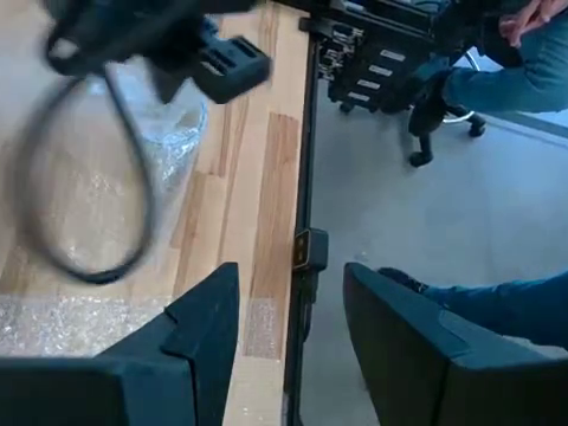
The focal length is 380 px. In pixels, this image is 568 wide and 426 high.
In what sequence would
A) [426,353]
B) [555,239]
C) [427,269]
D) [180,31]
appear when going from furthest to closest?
[555,239]
[427,269]
[180,31]
[426,353]

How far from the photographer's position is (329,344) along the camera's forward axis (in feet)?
4.177

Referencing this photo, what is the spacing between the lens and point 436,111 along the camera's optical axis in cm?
144.1

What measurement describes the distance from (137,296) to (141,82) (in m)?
0.284

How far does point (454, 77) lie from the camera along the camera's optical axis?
1.331 meters

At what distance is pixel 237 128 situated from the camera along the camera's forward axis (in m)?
0.526

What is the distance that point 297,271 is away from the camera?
1.559 ft

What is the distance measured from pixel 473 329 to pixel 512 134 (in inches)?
82.41

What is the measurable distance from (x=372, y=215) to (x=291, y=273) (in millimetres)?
1048

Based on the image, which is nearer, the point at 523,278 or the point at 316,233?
the point at 316,233

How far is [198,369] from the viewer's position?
0.197 ft

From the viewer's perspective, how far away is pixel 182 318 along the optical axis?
7.0 cm

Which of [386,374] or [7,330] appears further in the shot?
[7,330]

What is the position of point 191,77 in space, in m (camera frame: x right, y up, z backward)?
(-0.066, 0.096, -0.267)

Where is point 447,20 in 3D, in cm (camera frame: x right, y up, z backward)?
(27.1, 31.9, -65.2)

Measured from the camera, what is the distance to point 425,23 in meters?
0.678

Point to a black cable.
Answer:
(86, 178)

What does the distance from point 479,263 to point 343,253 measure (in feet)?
1.881
